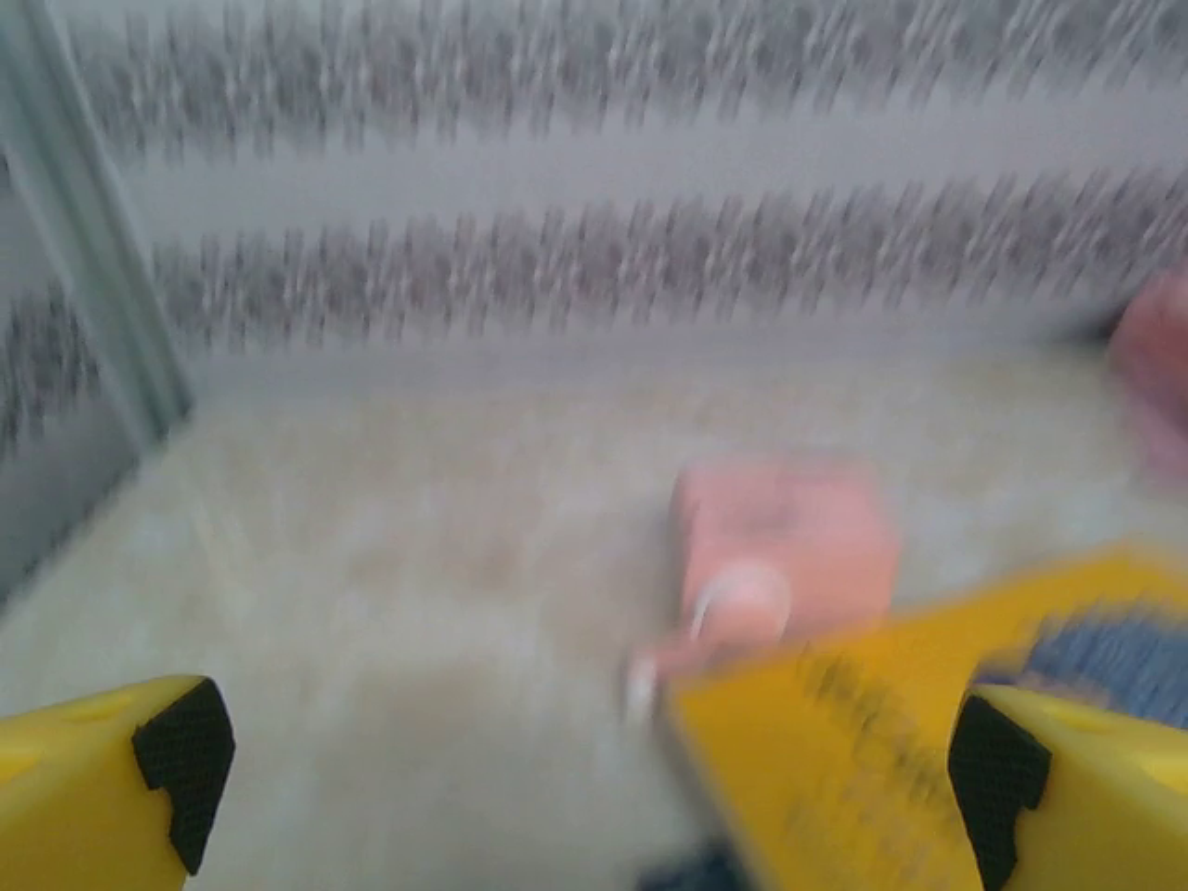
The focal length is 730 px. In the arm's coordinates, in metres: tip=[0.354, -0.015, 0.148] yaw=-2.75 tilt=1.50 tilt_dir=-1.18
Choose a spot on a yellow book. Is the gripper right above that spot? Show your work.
Yellow book: pixel (875, 761)
Going straight down, the gripper lands: below the picture
Offset right in the picture: about 0.078 m
Offset up in the picture: about 0.080 m
Picture right, in the arm's axes = (cos(yaw), sin(yaw)) = (cos(-2.75), sin(-2.75)) = (-0.924, -0.382)
Picture up, in the arm's axes = (-sin(yaw), cos(yaw)) = (0.382, -0.924)
Move = offset right * picture right + offset up * picture up = 0.078 * (-0.924, -0.382) + 0.080 * (0.382, -0.924) = (-0.042, -0.104) m
Goal = tip + move = (0.354, -0.015) + (-0.042, -0.104) = (0.312, -0.119) m
Distance to move = sqrt((-0.042)^2 + (-0.104)^2) = 0.112 m
Lined up (within 0.02 m)? 0.112 >= 0.02, so no
